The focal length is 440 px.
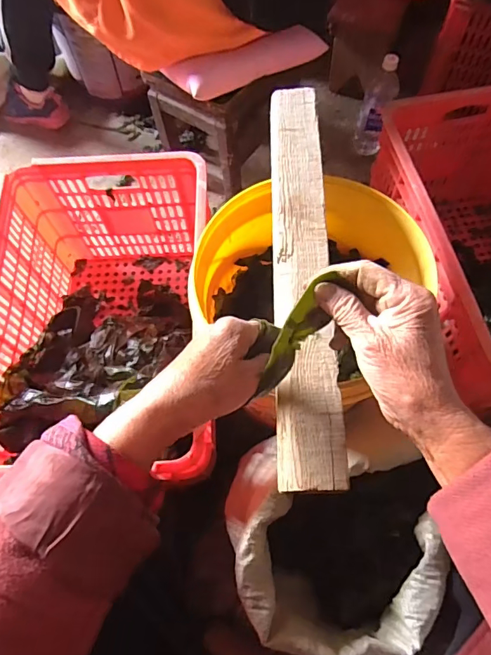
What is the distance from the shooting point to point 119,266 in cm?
99.6

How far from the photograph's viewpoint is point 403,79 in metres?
1.179

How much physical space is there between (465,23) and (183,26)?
2.283 ft

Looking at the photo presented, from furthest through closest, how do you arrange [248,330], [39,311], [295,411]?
1. [39,311]
2. [295,411]
3. [248,330]

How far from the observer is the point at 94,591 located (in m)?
0.257

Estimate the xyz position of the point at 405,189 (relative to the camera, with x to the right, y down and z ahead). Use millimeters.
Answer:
(276, -238, 755)

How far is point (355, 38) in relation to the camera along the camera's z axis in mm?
1111

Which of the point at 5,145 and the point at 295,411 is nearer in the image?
the point at 295,411

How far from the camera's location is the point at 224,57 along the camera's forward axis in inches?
31.16

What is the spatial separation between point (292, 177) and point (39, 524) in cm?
46.4

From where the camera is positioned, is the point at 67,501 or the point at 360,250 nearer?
the point at 67,501

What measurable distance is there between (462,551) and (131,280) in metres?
0.857

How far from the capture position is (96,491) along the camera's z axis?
0.825 ft

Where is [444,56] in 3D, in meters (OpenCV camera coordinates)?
(0.501, -0.683, 1.101)

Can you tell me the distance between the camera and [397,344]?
0.935ft

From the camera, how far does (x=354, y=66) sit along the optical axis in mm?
1183

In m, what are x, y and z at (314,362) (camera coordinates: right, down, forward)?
(0.070, 0.035, 0.443)

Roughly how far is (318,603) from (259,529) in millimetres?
175

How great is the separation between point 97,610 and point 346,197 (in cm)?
57.2

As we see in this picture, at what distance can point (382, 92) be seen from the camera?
1021mm

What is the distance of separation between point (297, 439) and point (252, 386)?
121mm

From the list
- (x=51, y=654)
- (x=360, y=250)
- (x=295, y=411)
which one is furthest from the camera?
(x=360, y=250)

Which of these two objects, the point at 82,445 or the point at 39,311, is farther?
the point at 39,311
